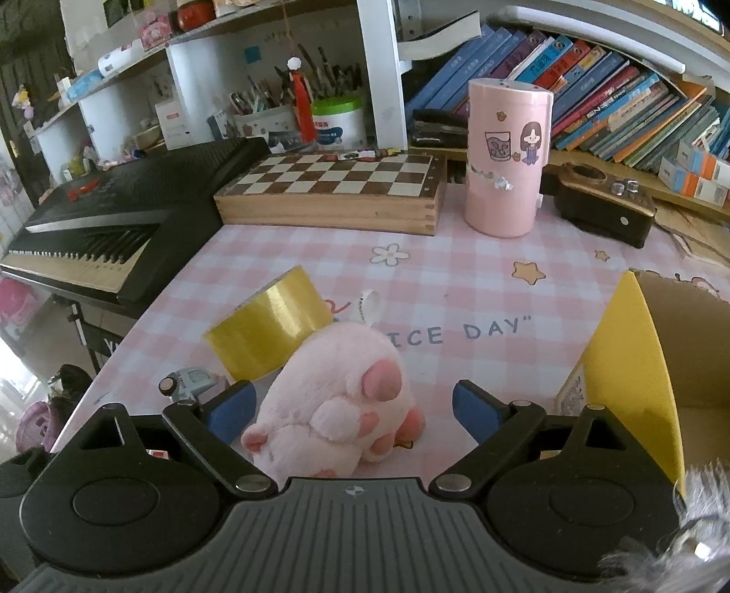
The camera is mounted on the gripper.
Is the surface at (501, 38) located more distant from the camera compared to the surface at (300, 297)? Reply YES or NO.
YES
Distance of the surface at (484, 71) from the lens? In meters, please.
Relative to the camera, the surface at (484, 71) sits at a depth of 0.392 metres.
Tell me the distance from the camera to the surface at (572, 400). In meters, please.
The surface at (572, 400) sits 0.173 metres from the camera.
